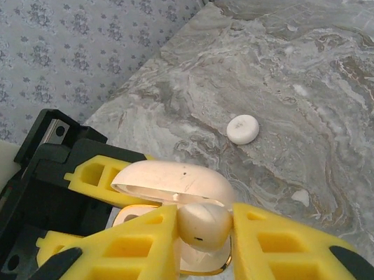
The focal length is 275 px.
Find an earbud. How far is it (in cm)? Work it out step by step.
Pixel: (203, 223)
Endpoints: (203, 251), (205, 204)
Size in pixels = sqrt((205 - 203)**2 + (251 - 204)**2) = 47 px
Real size ~ 1.4 cm
Distance = focal length * real size / size in pixels = 275 * 1.4 / 47 = 8.2 cm
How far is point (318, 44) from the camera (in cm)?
48.2
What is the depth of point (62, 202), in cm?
15.0
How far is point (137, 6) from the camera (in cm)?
72.7
